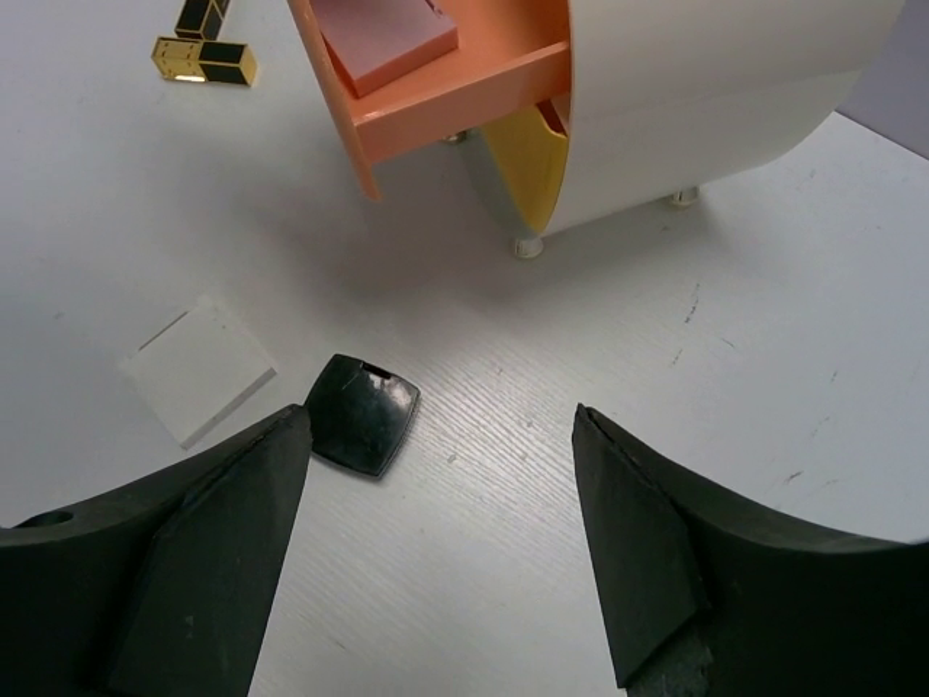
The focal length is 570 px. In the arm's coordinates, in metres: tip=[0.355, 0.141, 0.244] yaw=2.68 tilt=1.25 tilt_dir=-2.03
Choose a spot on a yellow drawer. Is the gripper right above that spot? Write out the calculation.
Yellow drawer: pixel (526, 160)
Spot straight below the gripper: (450, 510)
Error right in the image ≈ 0.037 m
Error up in the image ≈ 0.156 m
Image right, in the arm's axes = (cos(yaw), sin(yaw)) = (cos(2.68), sin(2.68)) = (-0.895, 0.445)
Image up, in the arm's axes = (-sin(yaw), cos(yaw)) = (-0.445, -0.895)
Move = error right * image right + error up * image up = 0.037 * (-0.895, 0.445) + 0.156 * (-0.445, -0.895) = (-0.103, -0.123) m
New position = tip + move = (0.355, 0.141) + (-0.103, -0.123) = (0.252, 0.018) m
Length of the move = sqrt((-0.103)^2 + (-0.123)^2) = 0.160 m
Lined up (within 0.02 m)? 0.160 >= 0.02, so no
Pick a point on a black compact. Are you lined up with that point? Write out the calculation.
Black compact: pixel (363, 414)
Spot straight below the gripper: (450, 510)
Error right in the image ≈ -0.056 m
Error up in the image ≈ 0.057 m
Image right, in the arm's axes = (cos(yaw), sin(yaw)) = (cos(2.68), sin(2.68)) = (-0.895, 0.445)
Image up, in the arm's axes = (-sin(yaw), cos(yaw)) = (-0.445, -0.895)
Move = error right * image right + error up * image up = -0.056 * (-0.895, 0.445) + 0.057 * (-0.445, -0.895) = (0.025, -0.076) m
New position = tip + move = (0.355, 0.141) + (0.025, -0.076) = (0.380, 0.065) m
Length of the move = sqrt(0.025^2 + (-0.076)^2) = 0.080 m
Lined up (within 0.02 m)? 0.080 >= 0.02, so no
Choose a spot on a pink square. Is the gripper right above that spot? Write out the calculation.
Pink square: pixel (385, 37)
Spot straight below the gripper: (450, 510)
Error right in the image ≈ -0.030 m
Error up in the image ≈ 0.178 m
Image right, in the arm's axes = (cos(yaw), sin(yaw)) = (cos(2.68), sin(2.68)) = (-0.895, 0.445)
Image up, in the arm's axes = (-sin(yaw), cos(yaw)) = (-0.445, -0.895)
Move = error right * image right + error up * image up = -0.030 * (-0.895, 0.445) + 0.178 * (-0.445, -0.895) = (-0.052, -0.173) m
New position = tip + move = (0.355, 0.141) + (-0.052, -0.173) = (0.303, -0.032) m
Length of the move = sqrt((-0.052)^2 + (-0.173)^2) = 0.181 m
Lined up (within 0.02 m)? 0.181 >= 0.02, so no
